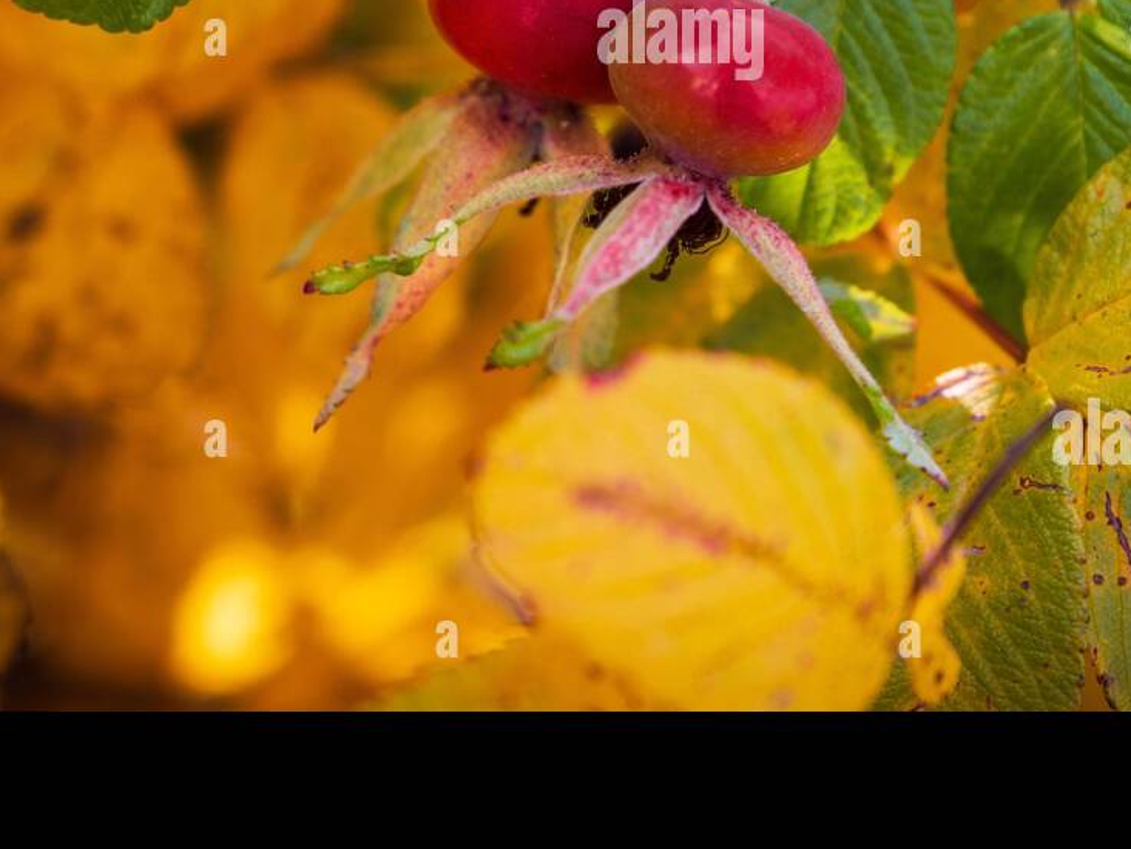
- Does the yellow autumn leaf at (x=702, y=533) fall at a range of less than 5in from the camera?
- nope
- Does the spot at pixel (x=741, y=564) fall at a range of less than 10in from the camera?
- yep
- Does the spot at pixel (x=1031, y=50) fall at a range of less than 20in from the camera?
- yep
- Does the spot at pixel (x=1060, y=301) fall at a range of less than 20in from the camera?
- yep
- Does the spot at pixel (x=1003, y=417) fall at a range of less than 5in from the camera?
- nope
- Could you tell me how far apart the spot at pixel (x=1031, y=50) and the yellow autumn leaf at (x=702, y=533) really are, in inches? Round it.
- roughly 3in
